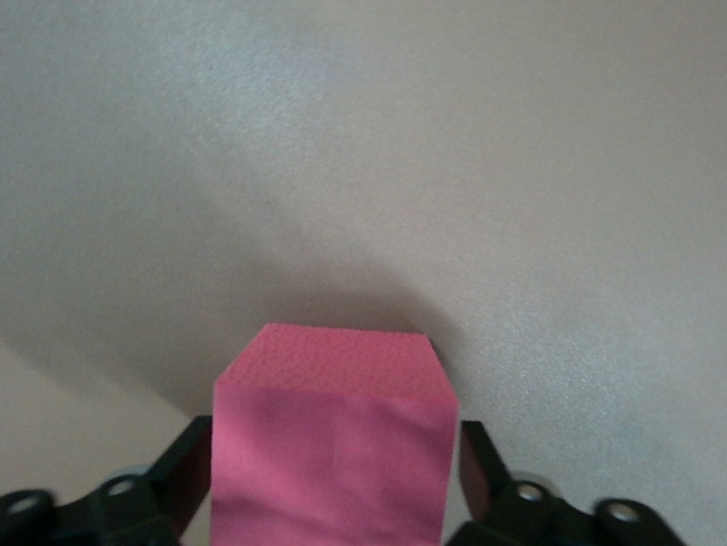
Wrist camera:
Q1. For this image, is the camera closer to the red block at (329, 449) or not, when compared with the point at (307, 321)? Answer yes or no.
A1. Yes.

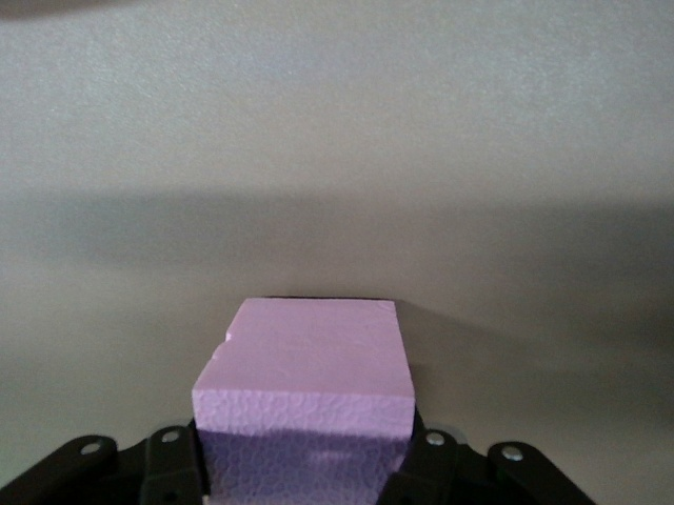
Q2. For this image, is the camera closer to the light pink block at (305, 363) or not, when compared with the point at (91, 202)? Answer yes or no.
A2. Yes.

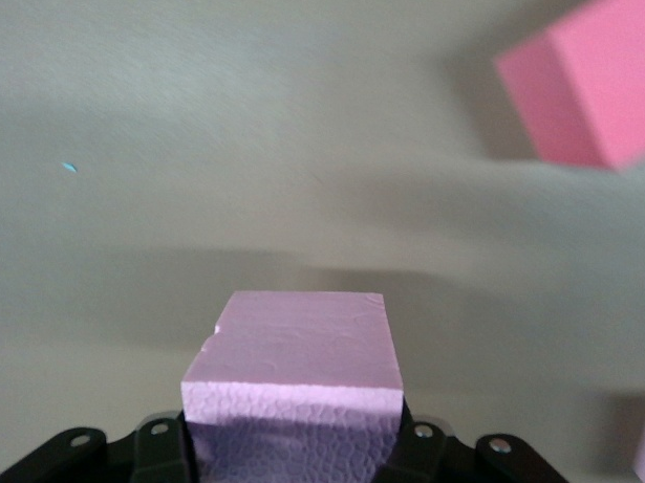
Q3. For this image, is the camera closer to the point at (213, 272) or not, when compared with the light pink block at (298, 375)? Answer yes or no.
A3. No.

